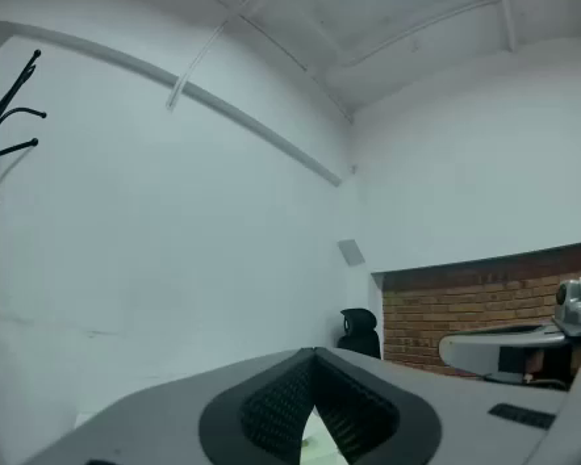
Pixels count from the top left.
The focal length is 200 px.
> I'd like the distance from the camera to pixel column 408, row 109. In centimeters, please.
about 148.6 centimeters
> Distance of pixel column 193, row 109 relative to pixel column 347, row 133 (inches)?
about 59.5 inches
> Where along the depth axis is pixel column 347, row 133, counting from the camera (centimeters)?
about 189.6 centimeters
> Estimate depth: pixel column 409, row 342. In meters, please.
about 1.143 meters
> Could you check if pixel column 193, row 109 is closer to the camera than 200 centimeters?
yes
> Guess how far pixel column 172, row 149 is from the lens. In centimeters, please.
about 81.4 centimeters
